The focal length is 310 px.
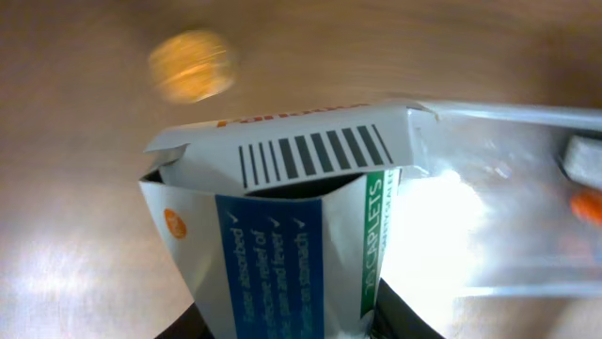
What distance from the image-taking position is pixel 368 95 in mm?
261

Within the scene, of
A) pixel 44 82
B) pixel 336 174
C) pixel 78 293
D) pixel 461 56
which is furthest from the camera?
pixel 78 293

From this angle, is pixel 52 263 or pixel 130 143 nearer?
pixel 130 143

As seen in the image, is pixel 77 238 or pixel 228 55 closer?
pixel 228 55

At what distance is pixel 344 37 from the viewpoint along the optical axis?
0.796ft

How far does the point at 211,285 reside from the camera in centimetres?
5.6

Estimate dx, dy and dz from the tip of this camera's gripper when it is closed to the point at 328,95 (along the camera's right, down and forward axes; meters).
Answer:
(0.023, -0.096, 0.161)

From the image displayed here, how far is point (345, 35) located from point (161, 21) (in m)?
0.139

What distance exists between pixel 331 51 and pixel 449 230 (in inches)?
8.73

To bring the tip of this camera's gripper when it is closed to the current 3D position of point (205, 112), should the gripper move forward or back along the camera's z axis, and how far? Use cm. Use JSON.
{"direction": "forward", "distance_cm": 15.1}

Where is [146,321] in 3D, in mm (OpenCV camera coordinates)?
(-157, 152, 304)

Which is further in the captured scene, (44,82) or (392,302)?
(44,82)

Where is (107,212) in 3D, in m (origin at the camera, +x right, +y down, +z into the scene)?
(-0.167, 0.036, 0.261)

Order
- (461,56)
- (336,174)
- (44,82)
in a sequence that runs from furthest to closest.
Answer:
(461,56) > (44,82) > (336,174)

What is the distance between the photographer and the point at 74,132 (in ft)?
0.774

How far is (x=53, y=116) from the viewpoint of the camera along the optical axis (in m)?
0.230

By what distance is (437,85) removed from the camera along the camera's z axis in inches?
10.53

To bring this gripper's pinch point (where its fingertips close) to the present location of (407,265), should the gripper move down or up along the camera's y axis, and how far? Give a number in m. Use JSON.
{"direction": "down", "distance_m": 0.069}

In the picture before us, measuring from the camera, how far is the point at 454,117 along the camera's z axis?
0.919 feet

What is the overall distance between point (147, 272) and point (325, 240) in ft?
0.954

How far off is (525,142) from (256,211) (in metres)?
0.343

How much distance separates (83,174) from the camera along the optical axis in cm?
24.8

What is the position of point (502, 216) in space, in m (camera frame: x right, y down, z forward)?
(0.217, 0.050, 0.328)

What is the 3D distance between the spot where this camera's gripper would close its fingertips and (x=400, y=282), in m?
0.281

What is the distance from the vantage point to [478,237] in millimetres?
333

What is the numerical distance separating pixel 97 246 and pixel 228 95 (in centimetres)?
17.9

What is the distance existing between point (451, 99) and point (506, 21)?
0.249 feet
